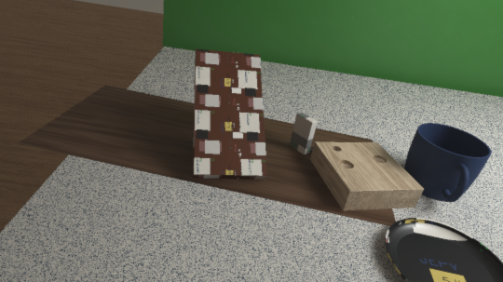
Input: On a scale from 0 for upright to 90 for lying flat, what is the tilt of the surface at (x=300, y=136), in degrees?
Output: About 0°.
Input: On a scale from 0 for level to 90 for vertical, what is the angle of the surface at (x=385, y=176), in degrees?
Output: About 0°.
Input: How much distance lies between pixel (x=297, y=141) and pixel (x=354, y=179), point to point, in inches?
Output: About 5.1 inches.
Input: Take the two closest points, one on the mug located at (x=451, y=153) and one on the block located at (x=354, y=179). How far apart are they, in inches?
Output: About 0.7 inches.
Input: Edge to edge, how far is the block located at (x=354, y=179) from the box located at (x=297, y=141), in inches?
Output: About 0.5 inches.
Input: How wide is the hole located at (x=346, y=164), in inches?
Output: About 0.9 inches.
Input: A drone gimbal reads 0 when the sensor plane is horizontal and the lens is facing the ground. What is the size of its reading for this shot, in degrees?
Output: About 60°.
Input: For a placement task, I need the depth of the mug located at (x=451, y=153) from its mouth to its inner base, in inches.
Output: About 3.1 inches.
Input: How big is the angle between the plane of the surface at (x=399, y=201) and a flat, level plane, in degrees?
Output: About 90°.
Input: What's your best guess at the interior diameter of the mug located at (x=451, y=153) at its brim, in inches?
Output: About 3.7 inches.
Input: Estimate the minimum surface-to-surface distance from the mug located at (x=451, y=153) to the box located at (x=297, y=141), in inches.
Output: About 5.7 inches.
